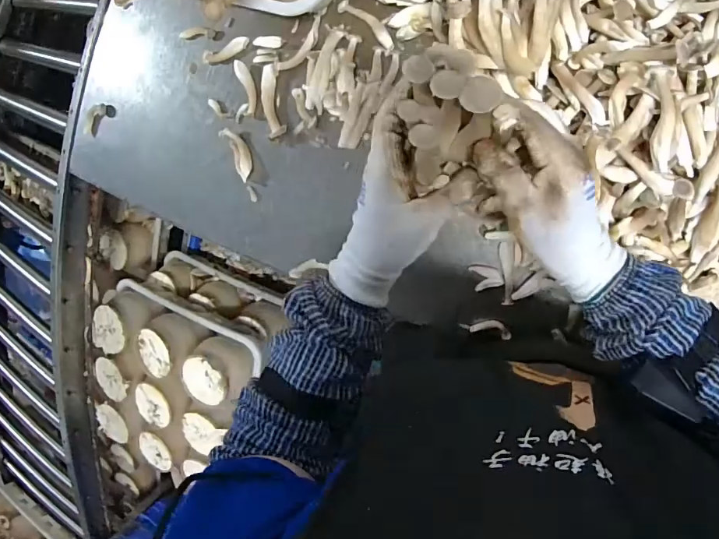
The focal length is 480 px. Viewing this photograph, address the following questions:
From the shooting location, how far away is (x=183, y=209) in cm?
73.7

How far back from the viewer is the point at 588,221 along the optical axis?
31.1cm

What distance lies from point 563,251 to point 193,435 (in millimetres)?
890

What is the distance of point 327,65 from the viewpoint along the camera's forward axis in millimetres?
593

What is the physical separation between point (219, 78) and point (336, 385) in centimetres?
49.9

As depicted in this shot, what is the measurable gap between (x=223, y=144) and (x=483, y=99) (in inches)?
19.96

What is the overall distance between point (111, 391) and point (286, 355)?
33.55 inches

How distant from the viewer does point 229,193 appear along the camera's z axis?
70.3cm

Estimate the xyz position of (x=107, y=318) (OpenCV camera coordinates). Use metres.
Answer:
(-0.581, 0.123, 0.976)

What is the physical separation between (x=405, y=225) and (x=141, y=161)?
0.586 metres

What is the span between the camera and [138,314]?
3.275 ft

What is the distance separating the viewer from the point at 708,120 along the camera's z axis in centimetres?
39.4

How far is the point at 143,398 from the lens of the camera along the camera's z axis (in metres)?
0.980

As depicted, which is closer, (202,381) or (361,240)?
(361,240)

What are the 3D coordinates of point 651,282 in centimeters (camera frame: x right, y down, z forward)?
(21.7, 1.5, 31.0)

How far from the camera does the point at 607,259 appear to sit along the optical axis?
12.86 inches

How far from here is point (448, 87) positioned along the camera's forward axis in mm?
275

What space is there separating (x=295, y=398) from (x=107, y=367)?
2.771 feet

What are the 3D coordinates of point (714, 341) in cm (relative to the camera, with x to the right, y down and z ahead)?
(27.6, 6.6, 30.0)
